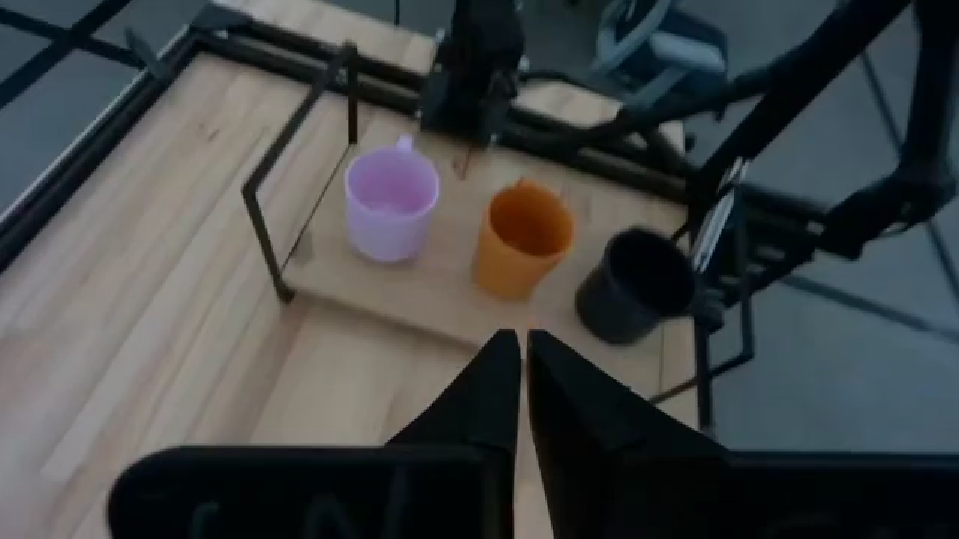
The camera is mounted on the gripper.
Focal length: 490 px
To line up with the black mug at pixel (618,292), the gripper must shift right.
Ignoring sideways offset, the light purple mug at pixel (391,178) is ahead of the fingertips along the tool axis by 15.9in.
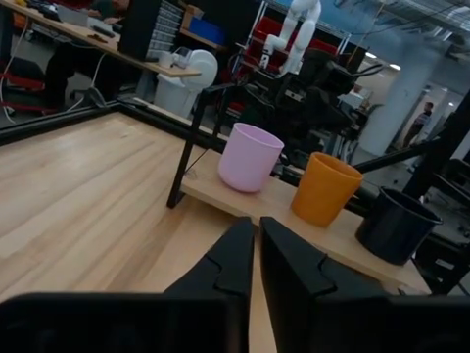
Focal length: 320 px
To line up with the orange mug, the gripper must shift right.
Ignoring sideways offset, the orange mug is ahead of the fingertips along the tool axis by 14.0in.
